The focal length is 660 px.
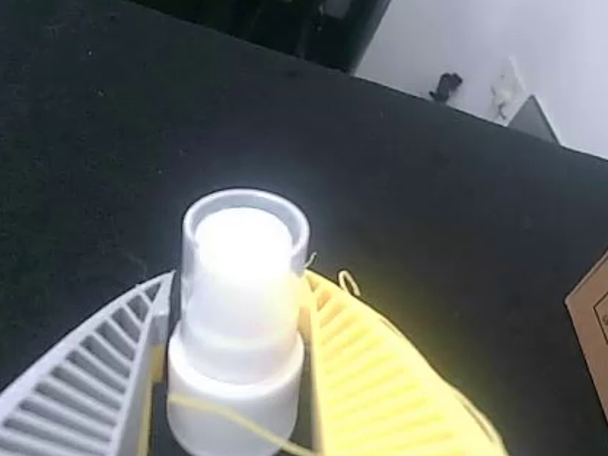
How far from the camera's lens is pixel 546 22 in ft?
4.516

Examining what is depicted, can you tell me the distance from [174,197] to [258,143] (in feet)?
0.228

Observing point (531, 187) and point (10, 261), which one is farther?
point (531, 187)

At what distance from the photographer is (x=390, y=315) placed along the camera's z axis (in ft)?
0.958

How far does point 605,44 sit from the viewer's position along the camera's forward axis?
1.190m

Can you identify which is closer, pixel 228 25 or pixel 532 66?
pixel 228 25

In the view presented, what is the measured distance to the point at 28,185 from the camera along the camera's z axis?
0.881 feet

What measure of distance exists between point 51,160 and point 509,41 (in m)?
1.418

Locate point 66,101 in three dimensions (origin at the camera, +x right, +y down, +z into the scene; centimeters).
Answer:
(-11.6, -6.2, 31.5)

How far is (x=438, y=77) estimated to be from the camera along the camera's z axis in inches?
66.58

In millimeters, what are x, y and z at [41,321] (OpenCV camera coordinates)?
(-91, 32, 228)

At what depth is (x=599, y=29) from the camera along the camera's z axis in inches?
47.59

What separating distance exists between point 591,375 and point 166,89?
0.251m

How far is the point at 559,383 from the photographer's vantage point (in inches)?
11.84

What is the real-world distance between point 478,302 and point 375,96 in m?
0.163

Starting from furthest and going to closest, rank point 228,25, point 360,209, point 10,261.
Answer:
point 228,25
point 360,209
point 10,261

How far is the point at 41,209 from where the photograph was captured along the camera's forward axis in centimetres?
26.3

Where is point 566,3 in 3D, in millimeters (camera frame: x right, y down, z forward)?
(516, -443, 1315)

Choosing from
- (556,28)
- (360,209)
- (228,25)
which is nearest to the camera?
(360,209)

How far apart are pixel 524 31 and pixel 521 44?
2.8 cm

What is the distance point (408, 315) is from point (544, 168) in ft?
0.632

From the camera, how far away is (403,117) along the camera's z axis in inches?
16.49

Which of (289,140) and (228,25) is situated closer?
(289,140)
